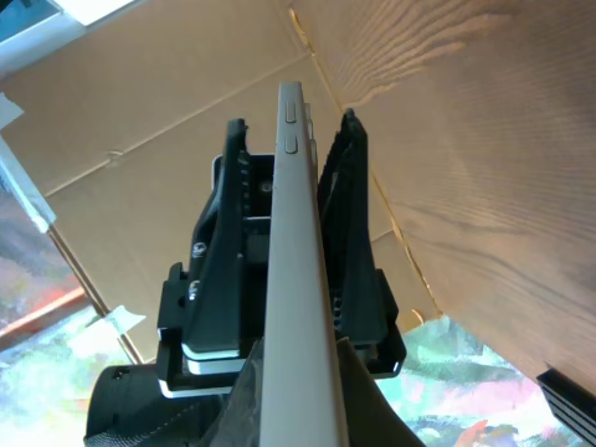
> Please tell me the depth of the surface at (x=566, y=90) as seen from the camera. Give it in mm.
approximately 254 millimetres
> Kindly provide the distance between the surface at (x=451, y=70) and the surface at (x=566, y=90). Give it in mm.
approximately 125 millimetres
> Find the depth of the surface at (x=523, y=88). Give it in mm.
approximately 290 millimetres
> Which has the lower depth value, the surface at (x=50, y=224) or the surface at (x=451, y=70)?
the surface at (x=451, y=70)
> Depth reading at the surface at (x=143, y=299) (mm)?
approximately 780 millimetres
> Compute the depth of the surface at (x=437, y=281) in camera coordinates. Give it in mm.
approximately 752 millimetres
